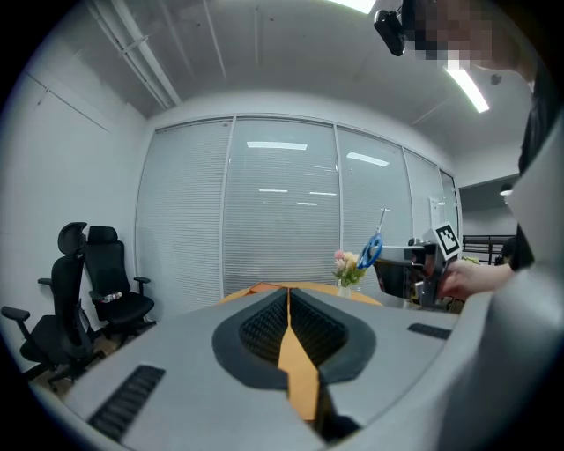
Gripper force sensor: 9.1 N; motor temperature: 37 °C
For the log: distance between point (390, 187) and the scissors at (374, 249) (centimetres)?
About 155.4cm.
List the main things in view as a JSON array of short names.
["office chairs", "table", "flowers", "scissors", "gripper jaws", "window blinds", "ceiling lights", "person"]
Say whether the scissors at (374, 249) is located less than 46cm from the camera that shot this. Reply YES or NO.
YES.
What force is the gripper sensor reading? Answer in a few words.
9.1 N
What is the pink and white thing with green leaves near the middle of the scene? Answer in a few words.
A bunch of flowers
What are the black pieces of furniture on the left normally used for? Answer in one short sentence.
They are normally used for sitting on.
